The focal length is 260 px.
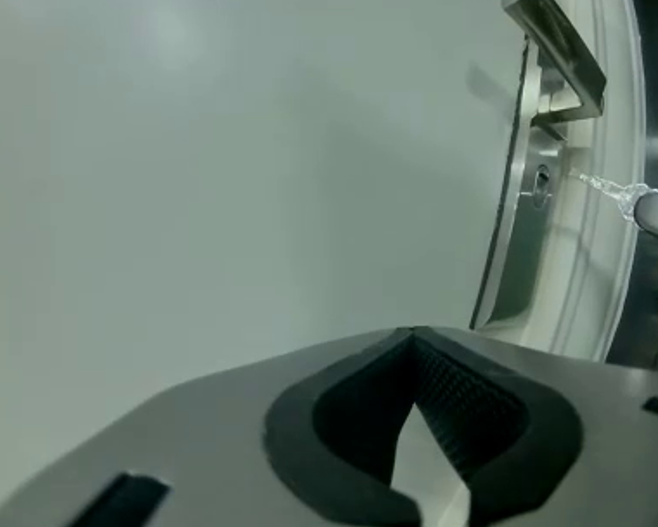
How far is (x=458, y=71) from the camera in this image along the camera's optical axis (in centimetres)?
12.9

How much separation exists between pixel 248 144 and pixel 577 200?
0.265 metres

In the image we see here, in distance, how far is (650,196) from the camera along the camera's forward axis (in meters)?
0.075

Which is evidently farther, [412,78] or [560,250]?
[560,250]

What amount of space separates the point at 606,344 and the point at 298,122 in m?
0.377

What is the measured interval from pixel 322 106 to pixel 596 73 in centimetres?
18.4

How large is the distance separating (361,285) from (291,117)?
98 millimetres

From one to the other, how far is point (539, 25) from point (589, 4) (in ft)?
0.812

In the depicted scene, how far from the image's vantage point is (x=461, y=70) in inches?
5.10

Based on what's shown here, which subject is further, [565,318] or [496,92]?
[565,318]

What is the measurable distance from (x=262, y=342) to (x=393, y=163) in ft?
0.396

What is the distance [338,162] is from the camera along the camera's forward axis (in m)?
0.131

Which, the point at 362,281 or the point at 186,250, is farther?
the point at 362,281

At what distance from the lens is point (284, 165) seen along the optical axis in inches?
4.91

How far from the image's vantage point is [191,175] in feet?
0.380

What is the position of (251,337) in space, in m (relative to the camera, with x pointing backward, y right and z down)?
(-0.143, -0.040, 0.038)

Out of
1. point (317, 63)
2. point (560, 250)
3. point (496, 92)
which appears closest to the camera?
point (317, 63)

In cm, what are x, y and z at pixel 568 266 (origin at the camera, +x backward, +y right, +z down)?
(-17.2, 20.8, 1.4)

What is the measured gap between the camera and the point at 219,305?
13.5 centimetres

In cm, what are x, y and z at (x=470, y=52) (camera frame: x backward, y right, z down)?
(-12.6, 9.2, -14.8)

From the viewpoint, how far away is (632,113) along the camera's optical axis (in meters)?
0.133

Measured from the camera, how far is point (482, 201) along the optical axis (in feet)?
0.529

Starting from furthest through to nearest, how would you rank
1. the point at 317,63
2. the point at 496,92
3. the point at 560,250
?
the point at 560,250, the point at 496,92, the point at 317,63
